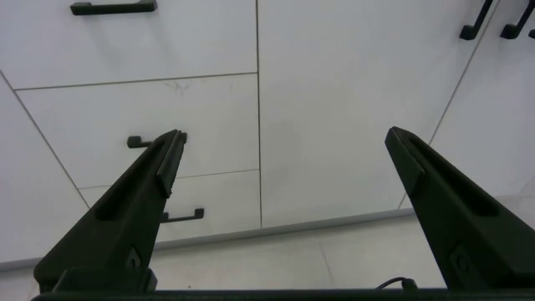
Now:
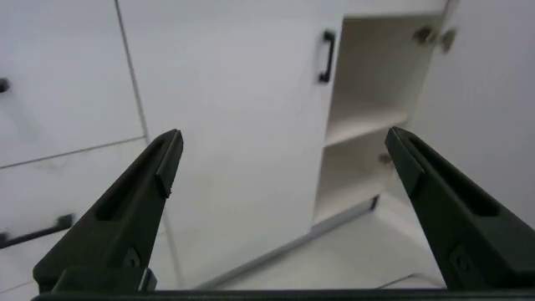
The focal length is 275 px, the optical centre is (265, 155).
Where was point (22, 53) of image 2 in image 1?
out of view
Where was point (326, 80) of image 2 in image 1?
[470, 37]
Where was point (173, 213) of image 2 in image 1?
[267, 154]
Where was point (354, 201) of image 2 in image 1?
hidden
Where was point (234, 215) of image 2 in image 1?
[323, 171]
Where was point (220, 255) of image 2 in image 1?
[301, 206]
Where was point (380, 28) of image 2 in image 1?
out of view
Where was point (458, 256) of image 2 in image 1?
on the gripper
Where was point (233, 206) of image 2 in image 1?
[324, 161]
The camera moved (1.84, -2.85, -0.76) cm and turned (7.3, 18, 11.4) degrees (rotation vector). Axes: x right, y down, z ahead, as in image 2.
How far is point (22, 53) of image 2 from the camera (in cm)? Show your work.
In image 1: out of view, so can't triangulate
Depth by eye ~ 32.6 cm
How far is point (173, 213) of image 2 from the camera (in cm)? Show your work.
In image 1: (267, 154)
Lens distortion: small
With the camera's turn undone = (267, 154) rotated by (-7.3, -18, -11.4) degrees = (181, 199)
Disparity in y = 199 - 213 = -14 px
Pixels from centre = 199 - 155 = 44 px
Depth = (focal length * move down - pixels from centre * move ahead) / disparity = (275 * (-2.85) - 44 * (-0.76)) / (-14) = (-783.75 - (-33.44)) / (-14) = -750.31 / (-14) = 53.6 cm
